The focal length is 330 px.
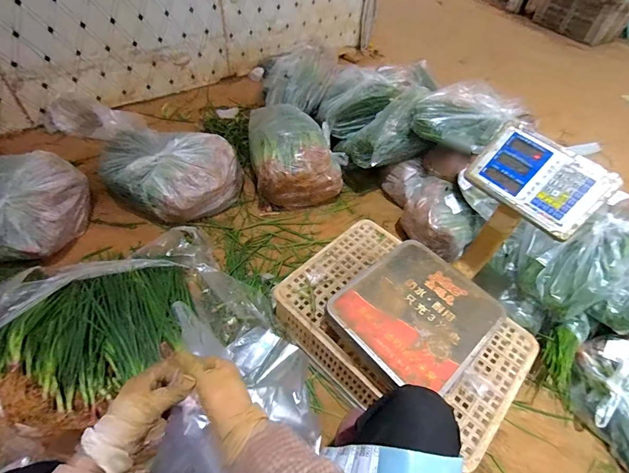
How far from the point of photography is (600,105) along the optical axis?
2.040 m

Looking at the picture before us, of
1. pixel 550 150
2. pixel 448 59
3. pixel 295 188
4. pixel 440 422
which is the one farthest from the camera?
pixel 448 59

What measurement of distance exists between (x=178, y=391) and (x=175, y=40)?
1.667 metres

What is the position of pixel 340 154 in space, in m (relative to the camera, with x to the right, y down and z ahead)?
(0.104, -0.317, 1.307)

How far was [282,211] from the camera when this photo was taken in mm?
1276

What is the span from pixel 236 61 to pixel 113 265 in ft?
4.332

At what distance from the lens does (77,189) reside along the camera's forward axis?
3.664ft

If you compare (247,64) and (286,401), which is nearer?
(286,401)

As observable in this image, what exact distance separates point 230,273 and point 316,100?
908 millimetres

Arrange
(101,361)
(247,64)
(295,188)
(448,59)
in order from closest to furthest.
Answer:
(101,361)
(295,188)
(247,64)
(448,59)

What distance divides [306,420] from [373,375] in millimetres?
207

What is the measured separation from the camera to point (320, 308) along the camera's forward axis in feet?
2.733

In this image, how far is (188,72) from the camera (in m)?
1.697

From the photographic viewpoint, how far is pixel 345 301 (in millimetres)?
744

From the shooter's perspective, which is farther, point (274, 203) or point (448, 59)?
point (448, 59)

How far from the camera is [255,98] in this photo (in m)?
1.726

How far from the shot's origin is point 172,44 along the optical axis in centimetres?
157.6

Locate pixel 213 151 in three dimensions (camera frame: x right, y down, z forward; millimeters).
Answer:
(-356, -295, 1186)

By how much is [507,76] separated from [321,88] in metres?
1.446

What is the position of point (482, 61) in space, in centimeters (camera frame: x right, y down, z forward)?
(116.3, -120.8, 232.8)

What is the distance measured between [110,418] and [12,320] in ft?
2.095

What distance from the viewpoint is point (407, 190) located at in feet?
4.138

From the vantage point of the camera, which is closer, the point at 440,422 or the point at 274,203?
the point at 440,422
